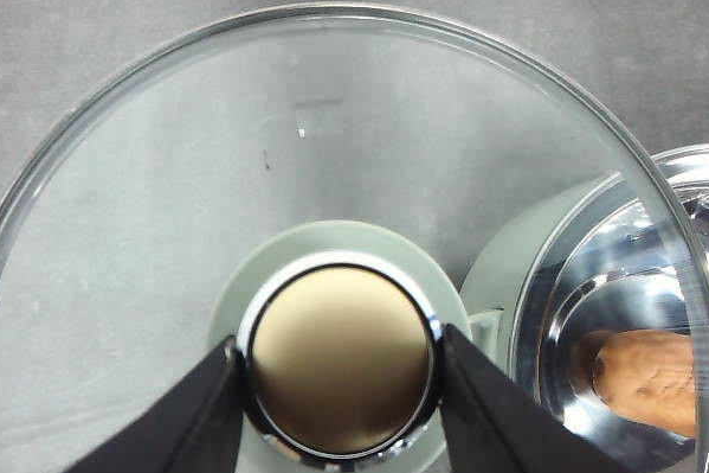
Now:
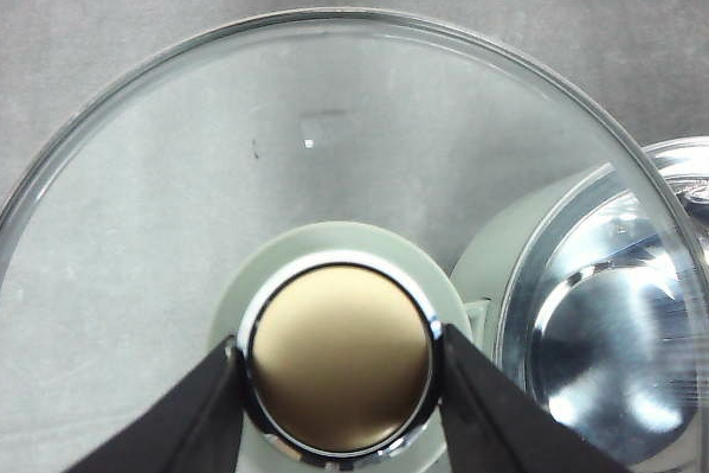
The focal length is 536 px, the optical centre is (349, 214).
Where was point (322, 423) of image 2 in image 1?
moved
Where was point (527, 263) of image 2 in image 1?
[540, 272]
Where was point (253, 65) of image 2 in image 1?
[264, 77]
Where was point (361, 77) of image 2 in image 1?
[370, 87]
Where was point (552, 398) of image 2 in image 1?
[566, 408]
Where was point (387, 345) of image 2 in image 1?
moved
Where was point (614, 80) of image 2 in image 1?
[625, 86]
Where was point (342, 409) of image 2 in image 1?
moved
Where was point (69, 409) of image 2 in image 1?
[85, 420]
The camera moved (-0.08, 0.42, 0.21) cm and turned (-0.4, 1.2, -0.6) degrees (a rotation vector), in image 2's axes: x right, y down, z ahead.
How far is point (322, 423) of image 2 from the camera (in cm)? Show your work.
Match in image 1: it moved, so can't triangulate
Depth: about 11.0 cm
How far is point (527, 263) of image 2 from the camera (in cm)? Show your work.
Match in image 1: (540, 272)
Lens distortion: small
With the camera's turn undone = (540, 272) rotated by (0.4, -1.2, 0.6) degrees = (527, 270)
Disparity in y = 270 - 263 = 7 px, too small to triangulate
Depth: about 25.8 cm
